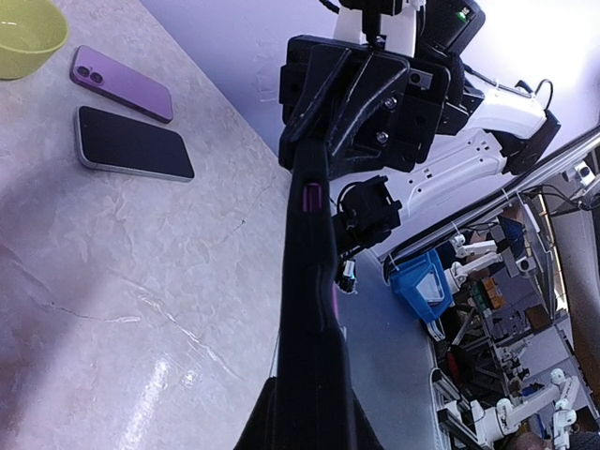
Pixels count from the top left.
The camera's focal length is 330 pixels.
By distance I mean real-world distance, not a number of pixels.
* **the spot at pixel 367,13 / the spot at pixel 155,220 distance:** 24.8 centimetres
* **closest to lens, the spot at pixel 391,217 or the spot at pixel 90,348:** The spot at pixel 90,348
* **the spot at pixel 189,416 range from camera:** 21.2 centimetres
* **camera distance difference the spot at pixel 448,290 vs the spot at pixel 155,220:** 53.4 centimetres
* **the spot at pixel 164,163 distance from viewpoint:** 33.0 centimetres
* **direct distance the spot at pixel 164,163–the spot at pixel 448,290:** 77.5 centimetres
* **depth reading for the spot at pixel 367,13:** 14.8 centimetres
